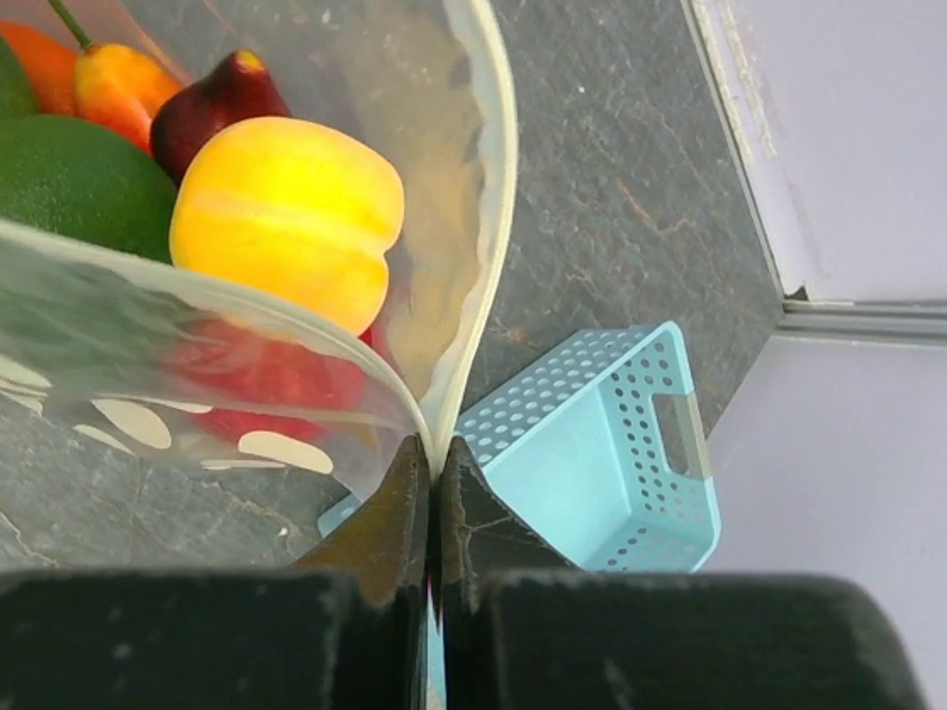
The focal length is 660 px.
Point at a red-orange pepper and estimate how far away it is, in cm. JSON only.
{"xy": [123, 87], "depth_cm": 22.2}
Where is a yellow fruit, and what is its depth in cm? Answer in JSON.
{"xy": [287, 213], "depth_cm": 15.8}
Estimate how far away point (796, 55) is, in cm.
60.1
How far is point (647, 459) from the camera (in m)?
0.56
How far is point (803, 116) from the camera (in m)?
0.64
